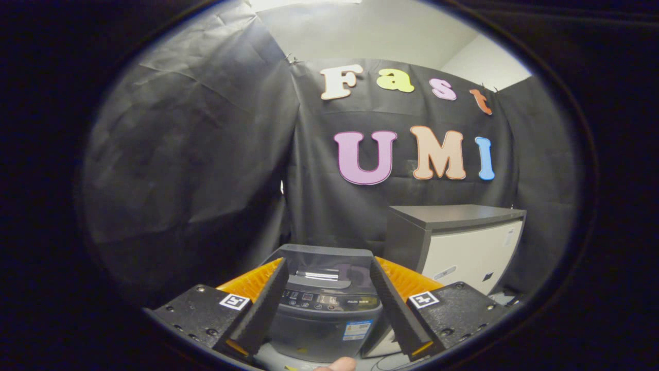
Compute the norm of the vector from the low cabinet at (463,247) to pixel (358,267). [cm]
36.6 cm.
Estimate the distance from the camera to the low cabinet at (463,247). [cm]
25.2 cm.
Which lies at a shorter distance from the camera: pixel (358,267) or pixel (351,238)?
Pixel (358,267).
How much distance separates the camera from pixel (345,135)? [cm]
81.8 cm.
